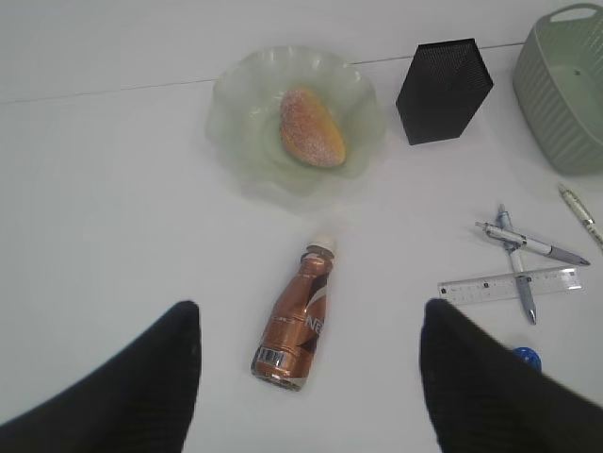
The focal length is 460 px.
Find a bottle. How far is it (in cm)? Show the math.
Position in the image: (284, 356)
Opposite edges: (274, 383), (328, 238)
Span in the image = sqrt((328 - 274)**2 + (383 - 238)**2) = 155 px
Real span ~ 16.3 cm
Distance from the camera = focal length * real span / span in the image = 460 * 16.3 / 155 = 48.4 cm
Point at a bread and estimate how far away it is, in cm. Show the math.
Position in the image: (311, 136)
Opposite edges: (285, 95), (330, 167)
Span in the image = sqrt((330 - 285)**2 + (167 - 95)**2) = 85 px
Real span ~ 10.6 cm
Distance from the camera = focal length * real span / span in the image = 460 * 10.6 / 85 = 57.4 cm
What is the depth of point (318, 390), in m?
0.49
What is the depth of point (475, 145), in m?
0.63
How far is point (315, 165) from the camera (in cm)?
58.7
